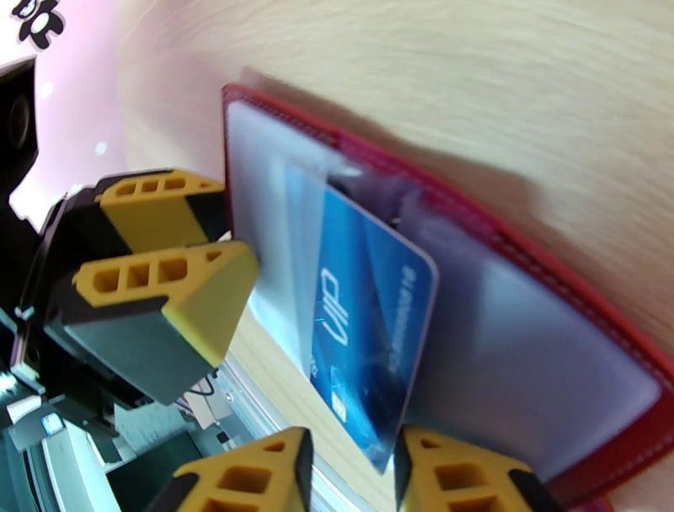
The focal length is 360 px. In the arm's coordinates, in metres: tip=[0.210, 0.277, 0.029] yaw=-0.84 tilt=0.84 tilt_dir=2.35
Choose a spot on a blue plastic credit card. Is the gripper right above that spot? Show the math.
Blue plastic credit card: pixel (371, 338)
Spot straight below the gripper: (371, 429)
Error right in the picture ≈ -0.002 m
Error up in the picture ≈ 0.034 m
Picture right, in the arm's axes = (cos(yaw), sin(yaw)) = (cos(-0.84), sin(-0.84)) = (0.667, -0.745)
Picture up, in the arm's axes = (-sin(yaw), cos(yaw)) = (0.745, 0.667)
Move = error right × picture right + error up × picture up = -0.002 × (0.667, -0.745) + 0.034 × (0.745, 0.667) = (0.024, 0.024) m
New position = tip + move = (0.210, 0.277) + (0.024, 0.024) = (0.234, 0.301) m
Length of the move = √(0.024² + 0.024²) = 0.034 m
Lined up (within 0.02 m)? 0.034 ≥ 0.02, so no
